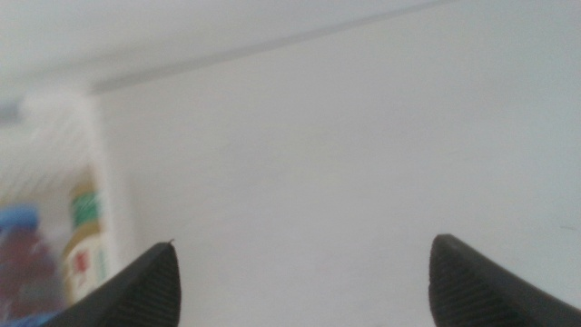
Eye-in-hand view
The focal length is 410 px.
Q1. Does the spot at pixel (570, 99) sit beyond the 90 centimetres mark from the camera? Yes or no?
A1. No.

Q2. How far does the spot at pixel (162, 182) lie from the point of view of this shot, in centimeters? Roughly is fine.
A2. 47

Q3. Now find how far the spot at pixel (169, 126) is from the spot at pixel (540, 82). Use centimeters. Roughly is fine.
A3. 48

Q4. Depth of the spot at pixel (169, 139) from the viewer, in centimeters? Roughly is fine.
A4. 49

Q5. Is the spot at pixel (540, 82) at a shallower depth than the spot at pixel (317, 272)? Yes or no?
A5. No.

